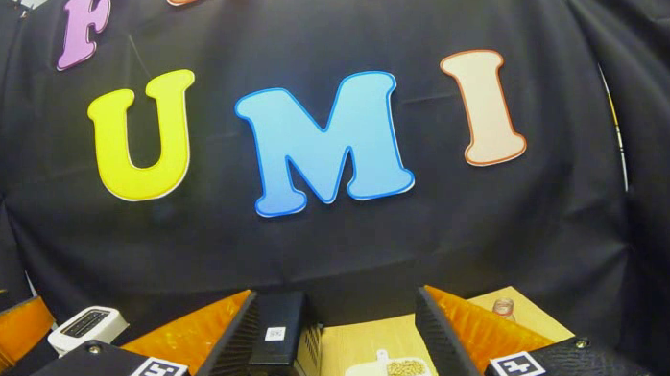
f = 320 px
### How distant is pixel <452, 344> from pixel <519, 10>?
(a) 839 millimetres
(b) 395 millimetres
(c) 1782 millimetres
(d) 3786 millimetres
a

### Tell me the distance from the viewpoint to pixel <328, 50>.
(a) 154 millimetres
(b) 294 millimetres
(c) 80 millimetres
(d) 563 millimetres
d

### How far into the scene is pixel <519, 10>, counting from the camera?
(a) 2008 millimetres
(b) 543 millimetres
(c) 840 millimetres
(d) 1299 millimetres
b

